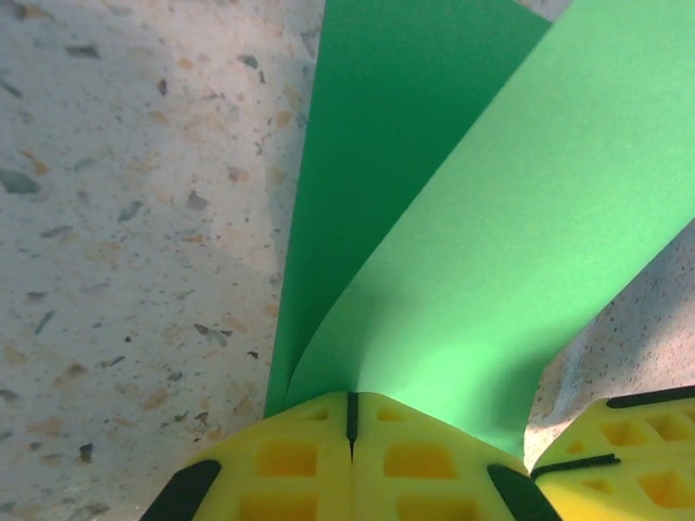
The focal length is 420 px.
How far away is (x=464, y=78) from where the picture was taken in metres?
0.083

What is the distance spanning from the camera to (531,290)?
117 millimetres

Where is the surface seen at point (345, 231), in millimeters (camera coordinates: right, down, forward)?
(0, -5, 79)

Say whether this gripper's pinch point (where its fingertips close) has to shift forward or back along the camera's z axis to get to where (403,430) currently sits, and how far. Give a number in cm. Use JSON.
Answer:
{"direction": "back", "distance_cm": 2.1}

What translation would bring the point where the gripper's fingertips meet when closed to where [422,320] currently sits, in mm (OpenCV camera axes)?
(16, -20, 3)

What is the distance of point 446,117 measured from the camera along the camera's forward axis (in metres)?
0.083

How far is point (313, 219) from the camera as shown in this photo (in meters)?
0.075

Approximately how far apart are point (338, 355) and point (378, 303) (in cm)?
1.3

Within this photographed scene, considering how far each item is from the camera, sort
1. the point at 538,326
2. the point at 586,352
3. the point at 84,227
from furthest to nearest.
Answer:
the point at 586,352 → the point at 538,326 → the point at 84,227

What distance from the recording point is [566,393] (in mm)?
157

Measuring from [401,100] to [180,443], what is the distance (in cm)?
7.3

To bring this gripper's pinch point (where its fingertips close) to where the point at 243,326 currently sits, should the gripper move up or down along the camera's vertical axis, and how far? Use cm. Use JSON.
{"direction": "up", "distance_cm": 2.3}

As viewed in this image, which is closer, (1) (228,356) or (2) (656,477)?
(1) (228,356)

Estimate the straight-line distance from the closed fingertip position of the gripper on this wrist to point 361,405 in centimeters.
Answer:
1.3

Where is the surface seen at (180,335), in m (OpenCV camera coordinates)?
(-0.027, 0.012, 0.068)

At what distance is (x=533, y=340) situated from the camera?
12.8 cm

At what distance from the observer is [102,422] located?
0.066 m

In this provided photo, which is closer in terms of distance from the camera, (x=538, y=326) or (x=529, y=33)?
(x=529, y=33)

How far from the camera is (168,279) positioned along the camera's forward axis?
64 mm

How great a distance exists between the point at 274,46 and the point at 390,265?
0.149ft

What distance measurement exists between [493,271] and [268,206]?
0.062 m

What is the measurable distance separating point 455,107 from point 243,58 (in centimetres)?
4.3

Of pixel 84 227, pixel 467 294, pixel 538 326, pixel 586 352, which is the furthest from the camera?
pixel 586 352

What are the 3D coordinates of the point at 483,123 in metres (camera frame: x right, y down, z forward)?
(0.029, -0.029, 0.088)

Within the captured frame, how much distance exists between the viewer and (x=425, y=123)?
8.1 cm

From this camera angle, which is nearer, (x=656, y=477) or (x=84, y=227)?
(x=84, y=227)

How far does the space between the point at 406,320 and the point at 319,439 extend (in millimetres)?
34
